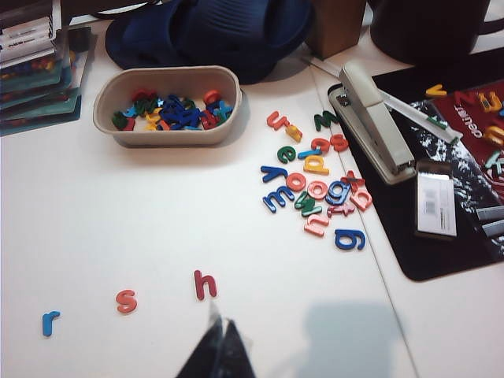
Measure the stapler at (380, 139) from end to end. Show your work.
Actual span ≈ 15.3 cm
Endpoints: (340, 72), (405, 180)
Span in the image = sqrt((405 - 340)^2 + (180 - 72)^2) = 126 px
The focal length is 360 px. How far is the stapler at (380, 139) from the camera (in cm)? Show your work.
Distance = focal length * actual span / span in the image = 360 * 15.3 / 126 = 43.7 cm
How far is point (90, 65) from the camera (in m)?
0.58
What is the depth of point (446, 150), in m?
0.43
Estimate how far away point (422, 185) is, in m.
0.40
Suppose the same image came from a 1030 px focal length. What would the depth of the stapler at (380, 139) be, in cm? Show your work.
Distance = focal length * actual span / span in the image = 1030 * 15.3 / 126 = 125.1 cm
